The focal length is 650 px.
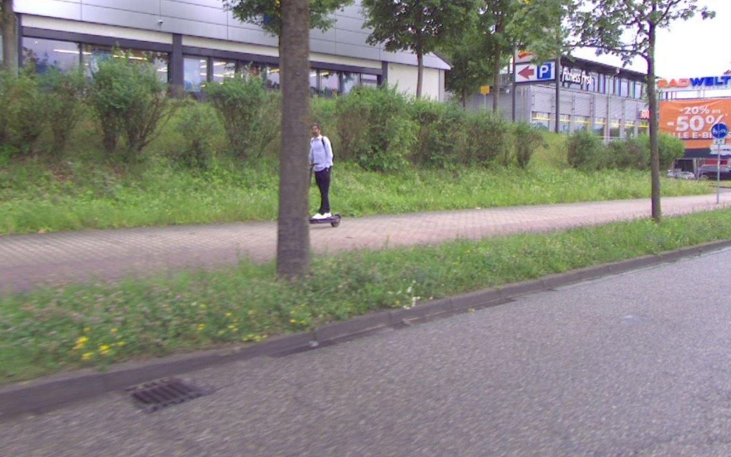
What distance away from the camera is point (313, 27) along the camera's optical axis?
6.68 m

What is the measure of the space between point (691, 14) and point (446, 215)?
6.46 metres

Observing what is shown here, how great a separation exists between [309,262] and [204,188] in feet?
29.9

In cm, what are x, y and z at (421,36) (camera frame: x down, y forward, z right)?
(-787, 2728, 236)

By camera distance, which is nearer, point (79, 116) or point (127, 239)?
point (127, 239)

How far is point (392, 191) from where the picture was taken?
1959 centimetres

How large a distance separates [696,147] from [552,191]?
28.2 metres

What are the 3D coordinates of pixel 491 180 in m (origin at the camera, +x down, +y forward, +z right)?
(-1.71, 24.02, 4.54)

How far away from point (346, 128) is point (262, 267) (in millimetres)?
12743

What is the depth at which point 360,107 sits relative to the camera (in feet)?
68.1

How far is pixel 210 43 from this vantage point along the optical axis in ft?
87.7

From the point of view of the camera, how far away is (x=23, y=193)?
10.3 meters

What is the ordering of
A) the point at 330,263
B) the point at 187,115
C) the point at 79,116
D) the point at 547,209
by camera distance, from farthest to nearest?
the point at 547,209
the point at 187,115
the point at 79,116
the point at 330,263

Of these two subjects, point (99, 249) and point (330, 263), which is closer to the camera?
point (330, 263)

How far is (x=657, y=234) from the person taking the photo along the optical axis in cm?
1293

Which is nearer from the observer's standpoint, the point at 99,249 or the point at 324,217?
the point at 99,249

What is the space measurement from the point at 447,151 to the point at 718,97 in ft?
96.7

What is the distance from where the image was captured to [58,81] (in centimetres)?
1309

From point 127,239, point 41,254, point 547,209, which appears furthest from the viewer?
point 547,209

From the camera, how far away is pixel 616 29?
12.9 meters

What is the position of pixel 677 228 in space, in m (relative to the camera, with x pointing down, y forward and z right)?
(-0.03, 13.64, 6.21)

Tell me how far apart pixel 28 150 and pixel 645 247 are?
12634 millimetres

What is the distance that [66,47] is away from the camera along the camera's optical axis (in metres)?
27.0
